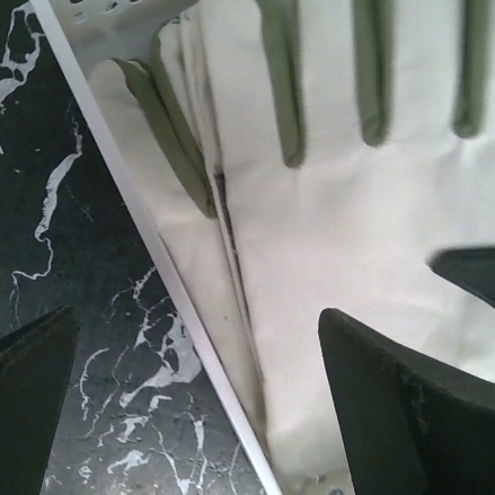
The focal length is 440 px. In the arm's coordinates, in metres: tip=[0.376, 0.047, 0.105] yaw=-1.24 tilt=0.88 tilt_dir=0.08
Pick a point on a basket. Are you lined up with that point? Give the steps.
Basket: at (91, 26)
Going straight down, the gripper lands at: (149, 292)
Gap right in the image ≈ -0.031 m
Gap up in the image ≈ 0.138 m
Image right, in the arm's axes = (cos(yaw), sin(yaw)) = (cos(-1.24), sin(-1.24)) = (0.325, -0.946)
Image up, in the arm's axes = (-sin(yaw), cos(yaw)) = (0.946, 0.325)
Move = gap right × image right + gap up × image up = -0.031 × (0.325, -0.946) + 0.138 × (0.946, 0.325) = (0.120, 0.074) m
Target = tip + move = (0.376, 0.047) + (0.120, 0.074) = (0.496, 0.121) m
Length of the move = √(0.120² + 0.074²) = 0.141 m
Lined up (within 0.02 m)? 0.141 ≥ 0.02, so no
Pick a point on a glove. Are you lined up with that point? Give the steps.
Glove: at (380, 144)
Going straight down, the gripper lands at: (149, 292)
Gap right in the image ≈ 0.084 m
Gap up in the image ≈ 0.067 m
Image right, in the arm's axes = (cos(yaw), sin(yaw)) = (cos(-1.24), sin(-1.24)) = (0.325, -0.946)
Image up, in the arm's axes = (-sin(yaw), cos(yaw)) = (0.946, 0.325)
Move = gap right × image right + gap up × image up = 0.084 × (0.325, -0.946) + 0.067 × (0.946, 0.325) = (0.091, -0.058) m
Target = tip + move = (0.376, 0.047) + (0.091, -0.058) = (0.467, -0.011) m
Length of the move = √(0.091² + (-0.058)²) = 0.108 m
Lined up (within 0.02 m)? 0.108 ≥ 0.02, so no
